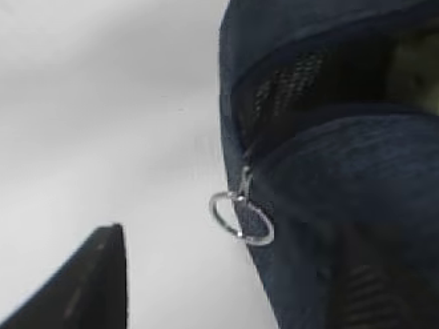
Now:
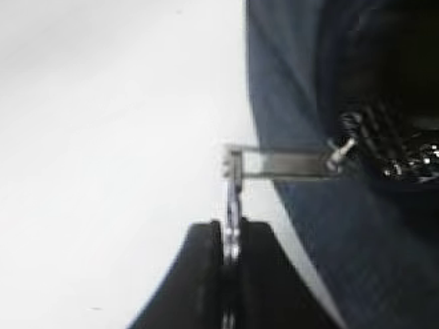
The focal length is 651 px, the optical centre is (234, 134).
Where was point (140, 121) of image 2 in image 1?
[177, 177]
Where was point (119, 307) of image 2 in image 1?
[152, 285]
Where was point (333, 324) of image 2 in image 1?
on the gripper
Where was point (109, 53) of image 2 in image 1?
[162, 133]
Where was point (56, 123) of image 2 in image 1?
[124, 173]
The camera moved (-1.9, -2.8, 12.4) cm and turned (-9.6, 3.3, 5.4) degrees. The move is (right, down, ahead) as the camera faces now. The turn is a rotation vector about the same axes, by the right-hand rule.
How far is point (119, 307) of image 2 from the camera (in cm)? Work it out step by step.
In image 1: (152, 285)
Lens distortion: small
Without the rotation = (152, 285) rotated by (9.6, -3.3, -5.4) degrees = (125, 183)
Disparity in y = 183 - 307 = -124 px
Pixels from centre = 183 - 134 = 49 px
Depth = (focal length · move down - pixels from centre · move ahead) / disparity = (651 · (-2.8) - 49 · 12.4) / (-124) = (-1822.8 - 607.6) / (-124) = -2430.4 / (-124) = 19.6 cm
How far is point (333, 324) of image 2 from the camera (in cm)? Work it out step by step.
In image 1: it moves with the camera, so can't triangulate
Depth by eye ≈ 8.5 cm
